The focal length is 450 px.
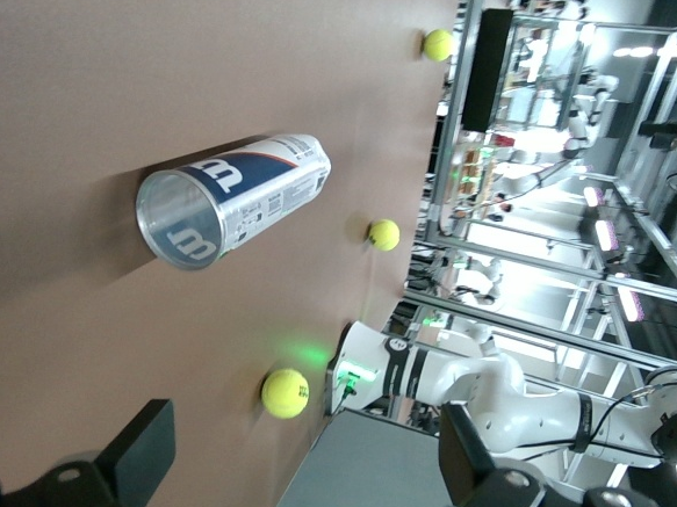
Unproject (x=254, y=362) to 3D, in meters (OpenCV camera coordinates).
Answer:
(-0.110, 0.144, 0.590)

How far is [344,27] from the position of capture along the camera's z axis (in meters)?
0.60

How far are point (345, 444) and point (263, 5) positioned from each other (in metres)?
0.93

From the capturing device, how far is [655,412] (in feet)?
2.31

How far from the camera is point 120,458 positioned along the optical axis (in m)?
0.11

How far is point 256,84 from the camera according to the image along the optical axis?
1.444 feet

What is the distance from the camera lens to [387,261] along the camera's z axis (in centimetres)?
125.8

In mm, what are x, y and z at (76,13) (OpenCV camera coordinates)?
(-147, -135, 251)

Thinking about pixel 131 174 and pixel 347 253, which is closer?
pixel 131 174

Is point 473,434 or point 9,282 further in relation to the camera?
point 9,282

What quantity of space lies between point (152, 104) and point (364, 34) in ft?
1.49

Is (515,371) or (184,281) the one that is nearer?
(184,281)

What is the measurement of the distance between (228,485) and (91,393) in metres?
0.34

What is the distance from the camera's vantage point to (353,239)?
0.89 metres

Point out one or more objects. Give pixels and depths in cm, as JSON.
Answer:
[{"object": "can", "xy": [233, 196], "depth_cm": 33.7}]

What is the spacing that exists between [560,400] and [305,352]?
444 mm

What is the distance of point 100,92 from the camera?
10.95 inches

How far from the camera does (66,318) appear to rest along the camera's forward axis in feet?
0.96
